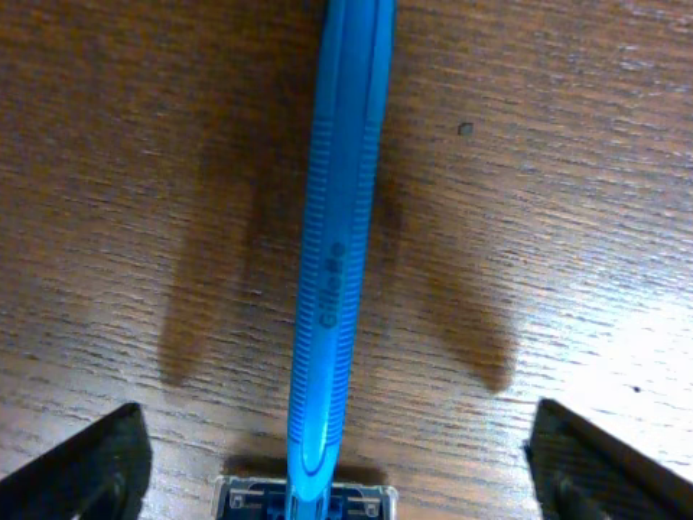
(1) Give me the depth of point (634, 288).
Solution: 9.4 cm.
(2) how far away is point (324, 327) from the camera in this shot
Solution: 7.8 cm.
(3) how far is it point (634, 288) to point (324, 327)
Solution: 6.4 cm.
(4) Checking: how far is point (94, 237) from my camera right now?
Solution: 8.8 cm.
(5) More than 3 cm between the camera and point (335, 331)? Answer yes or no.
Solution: Yes.
